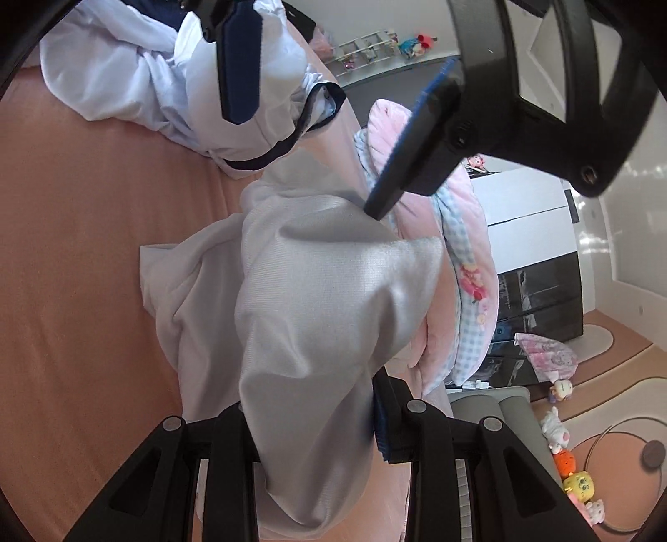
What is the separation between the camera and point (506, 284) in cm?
178.0

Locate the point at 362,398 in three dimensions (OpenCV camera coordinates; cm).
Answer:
(1.1, 4.0, 8.9)

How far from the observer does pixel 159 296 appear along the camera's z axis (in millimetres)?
95

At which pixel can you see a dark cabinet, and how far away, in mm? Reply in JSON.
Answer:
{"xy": [538, 300], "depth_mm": 1689}

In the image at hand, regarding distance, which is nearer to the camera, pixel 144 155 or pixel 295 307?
pixel 295 307

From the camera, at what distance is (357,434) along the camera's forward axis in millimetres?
86

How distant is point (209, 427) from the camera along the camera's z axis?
0.069 m

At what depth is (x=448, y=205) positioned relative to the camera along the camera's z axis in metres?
0.692

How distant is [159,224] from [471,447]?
171 millimetres

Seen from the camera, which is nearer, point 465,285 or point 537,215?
point 465,285

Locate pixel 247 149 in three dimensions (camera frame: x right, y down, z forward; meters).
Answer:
(-0.050, -0.082, 0.127)

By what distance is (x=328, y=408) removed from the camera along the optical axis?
7.6 centimetres

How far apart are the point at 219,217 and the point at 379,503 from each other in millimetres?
422

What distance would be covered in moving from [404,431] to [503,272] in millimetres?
2183

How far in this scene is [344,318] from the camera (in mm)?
73

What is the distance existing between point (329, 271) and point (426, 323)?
69.0 centimetres

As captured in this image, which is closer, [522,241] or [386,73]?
[522,241]

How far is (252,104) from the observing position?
3.44 inches
